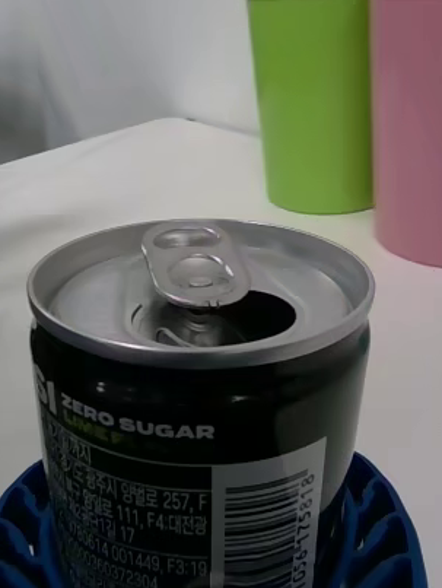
Depth estimate for the spot at pixel (423, 57), please. (Unit: centimetres) 41.0
Is the distance from the camera to the spot at pixel (244, 213) greater than the distance to the spot at pixel (56, 5)? Yes or no? No
What's the additional depth of the spot at pixel (37, 83) compared with the spot at pixel (19, 378) in centimetres? 121.1
Can you tell me whether the spot at pixel (396, 59) or the spot at pixel (242, 145) is closer to the camera? spot at pixel (396, 59)
how far is the spot at pixel (423, 57) from the spot at pixel (242, 145) in real life
(Unit: centimetres) 46.7
